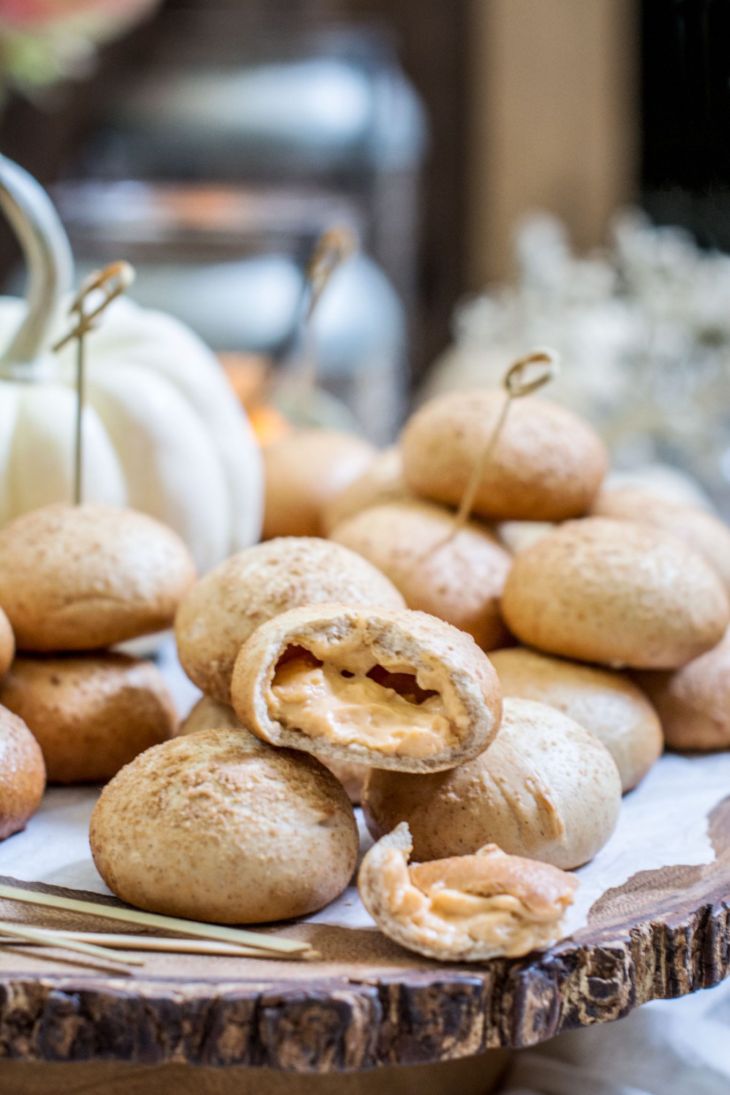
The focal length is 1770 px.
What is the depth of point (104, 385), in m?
0.47
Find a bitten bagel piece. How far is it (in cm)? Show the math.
Position in the image: (369, 688)
Opposite edges: (233, 670), (500, 705)
Size in the image = √((500 − 233)² + (705 − 670)²) = 269 px
Actual size ≈ 5.0 cm
Depth = focal length × actual size ÷ size in the image = 1770 × 5.0 ÷ 269 = 32.9 cm
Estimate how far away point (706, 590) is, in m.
0.39
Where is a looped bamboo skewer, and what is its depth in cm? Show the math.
Position in the image: (81, 330)
Opposite edges: (75, 503), (107, 266)
Size in the image = √((107 − 75)² + (503 − 266)²) = 239 px
Actual size ≈ 5.6 cm
Depth = focal length × actual size ÷ size in the image = 1770 × 5.6 ÷ 239 = 41.5 cm
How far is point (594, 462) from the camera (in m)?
0.43
